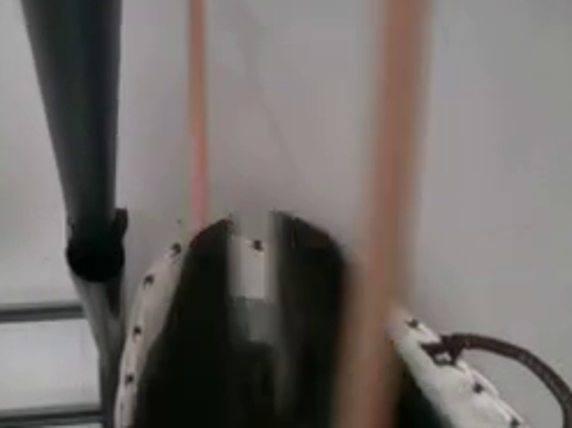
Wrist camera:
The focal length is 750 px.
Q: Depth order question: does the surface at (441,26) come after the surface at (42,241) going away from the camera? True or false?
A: True.
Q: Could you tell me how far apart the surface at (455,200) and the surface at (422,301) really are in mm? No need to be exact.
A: 166 mm.
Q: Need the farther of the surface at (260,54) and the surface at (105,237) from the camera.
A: The surface at (260,54).
